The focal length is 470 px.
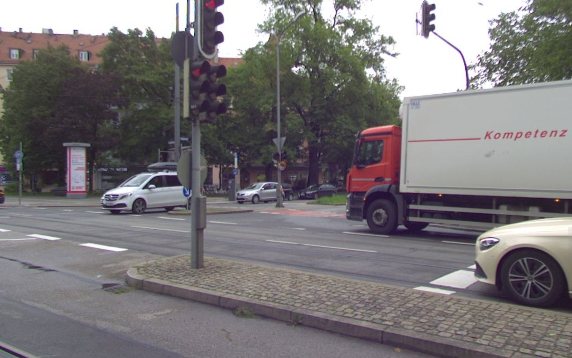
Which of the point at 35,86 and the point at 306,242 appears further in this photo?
the point at 35,86

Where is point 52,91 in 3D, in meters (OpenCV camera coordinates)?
(-22.62, -8.25, 45.90)

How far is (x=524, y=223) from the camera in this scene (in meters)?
5.81

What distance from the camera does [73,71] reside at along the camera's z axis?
4237 centimetres

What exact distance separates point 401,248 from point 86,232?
29.0ft

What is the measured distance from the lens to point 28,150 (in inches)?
1640

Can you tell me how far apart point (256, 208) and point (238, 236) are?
1305cm

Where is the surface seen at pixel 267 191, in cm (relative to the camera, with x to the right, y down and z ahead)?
(-129, 89, 3373)

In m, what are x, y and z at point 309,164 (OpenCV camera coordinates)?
(3.18, -1.89, 63.13)

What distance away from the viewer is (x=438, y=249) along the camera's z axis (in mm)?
9768

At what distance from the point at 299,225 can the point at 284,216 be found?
4.31 m

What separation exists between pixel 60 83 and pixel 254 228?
34169mm

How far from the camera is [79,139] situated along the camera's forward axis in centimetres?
4099

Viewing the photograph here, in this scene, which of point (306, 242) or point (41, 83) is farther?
point (41, 83)

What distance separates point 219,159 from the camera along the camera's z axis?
4506 centimetres

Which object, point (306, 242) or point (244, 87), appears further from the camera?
point (244, 87)

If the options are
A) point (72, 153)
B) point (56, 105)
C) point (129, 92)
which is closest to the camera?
point (72, 153)

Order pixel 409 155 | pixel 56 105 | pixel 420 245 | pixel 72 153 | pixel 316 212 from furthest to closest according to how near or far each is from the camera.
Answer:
pixel 56 105 > pixel 72 153 > pixel 316 212 > pixel 409 155 > pixel 420 245

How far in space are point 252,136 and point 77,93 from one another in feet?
55.2

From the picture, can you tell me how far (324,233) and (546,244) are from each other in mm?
8066

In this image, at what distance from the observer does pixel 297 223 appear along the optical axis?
16.7 metres

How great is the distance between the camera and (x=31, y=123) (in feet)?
136

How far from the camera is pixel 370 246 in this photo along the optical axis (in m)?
10.1
